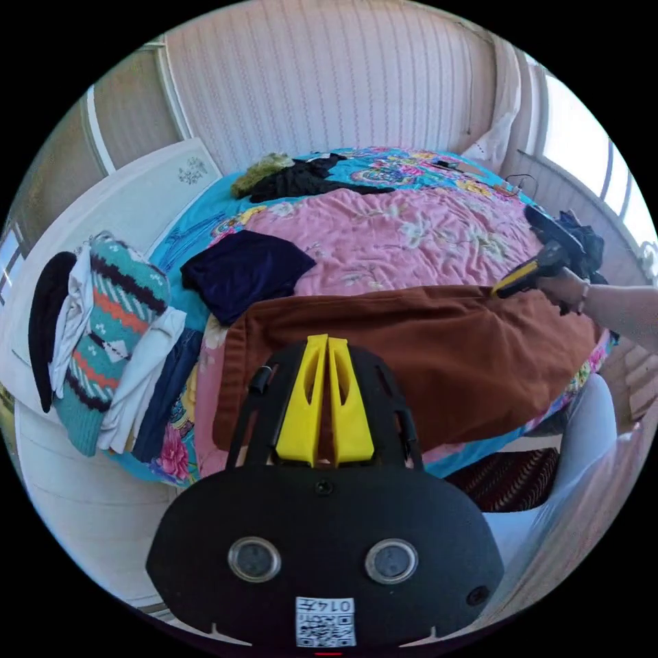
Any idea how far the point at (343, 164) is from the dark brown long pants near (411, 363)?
128.8 centimeters

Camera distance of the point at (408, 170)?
81.3 centimeters

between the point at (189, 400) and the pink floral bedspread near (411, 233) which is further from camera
The pink floral bedspread near (411, 233)

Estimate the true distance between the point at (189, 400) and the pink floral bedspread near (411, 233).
68.6 centimeters

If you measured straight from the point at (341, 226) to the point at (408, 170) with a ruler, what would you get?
81.3 centimeters

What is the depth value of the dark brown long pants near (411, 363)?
27.0 centimeters

